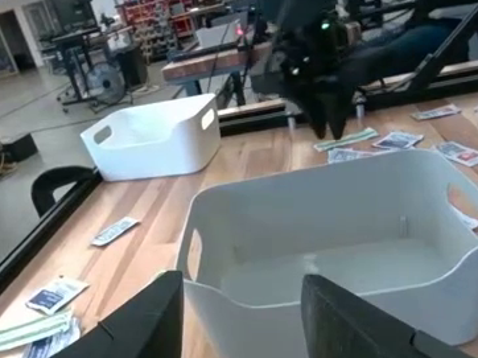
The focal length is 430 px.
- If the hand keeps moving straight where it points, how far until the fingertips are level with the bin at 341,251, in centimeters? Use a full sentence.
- The approach depth from the fingertips to the bin at 341,251 is about 25.1 cm.
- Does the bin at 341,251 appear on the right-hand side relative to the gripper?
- yes
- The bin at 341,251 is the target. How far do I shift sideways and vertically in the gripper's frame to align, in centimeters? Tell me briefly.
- Move the gripper 10.3 cm right and 9.7 cm down.
